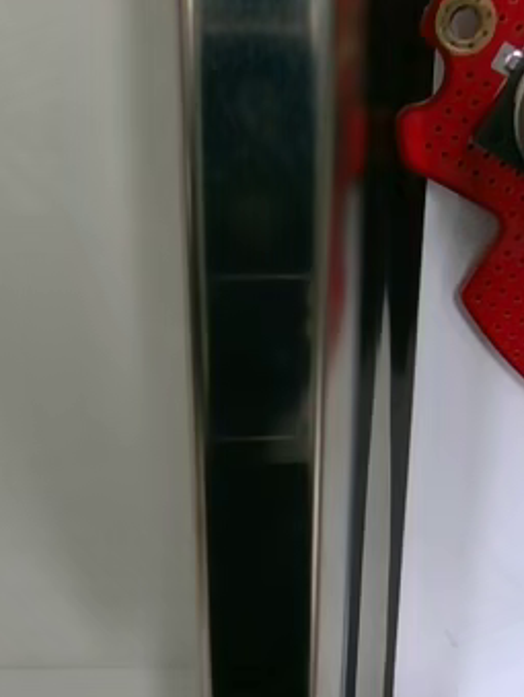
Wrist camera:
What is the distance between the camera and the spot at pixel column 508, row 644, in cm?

11.1 cm

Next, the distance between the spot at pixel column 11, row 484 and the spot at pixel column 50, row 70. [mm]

52 mm

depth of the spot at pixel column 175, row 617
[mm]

113 mm

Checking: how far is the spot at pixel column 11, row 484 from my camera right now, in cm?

10.8 cm

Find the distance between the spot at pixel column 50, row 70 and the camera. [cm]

9.3 cm

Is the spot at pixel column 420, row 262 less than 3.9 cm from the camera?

No

